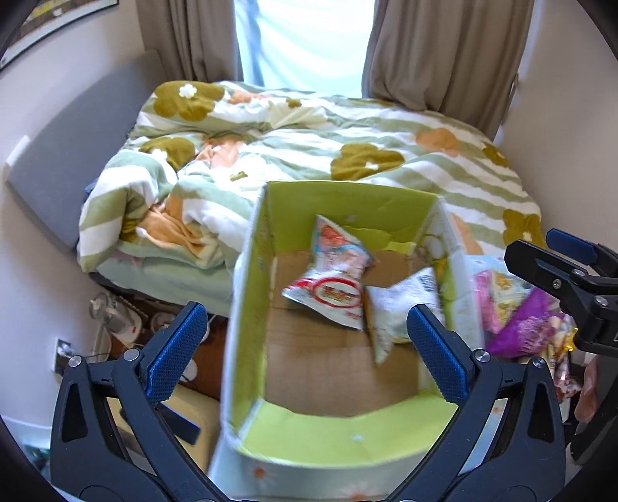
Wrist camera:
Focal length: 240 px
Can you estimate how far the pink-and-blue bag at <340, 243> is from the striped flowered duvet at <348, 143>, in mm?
About 664 mm
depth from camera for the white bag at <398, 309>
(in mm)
About 254 mm
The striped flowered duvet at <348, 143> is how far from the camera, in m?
About 0.841 m
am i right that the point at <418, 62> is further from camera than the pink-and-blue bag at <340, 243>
Yep
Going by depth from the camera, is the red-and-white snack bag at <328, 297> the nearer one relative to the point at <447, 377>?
Nope
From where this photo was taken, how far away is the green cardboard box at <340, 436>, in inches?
About 7.5 in
